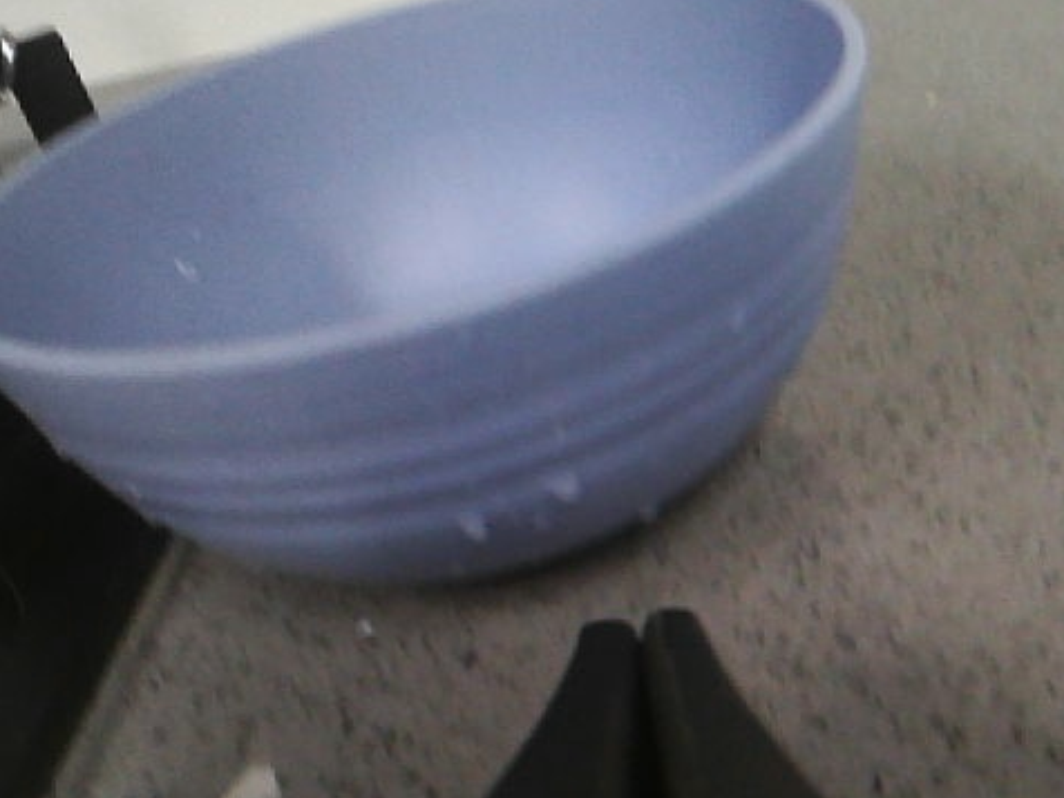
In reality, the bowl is 115 mm wide.
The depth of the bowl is 263 mm.
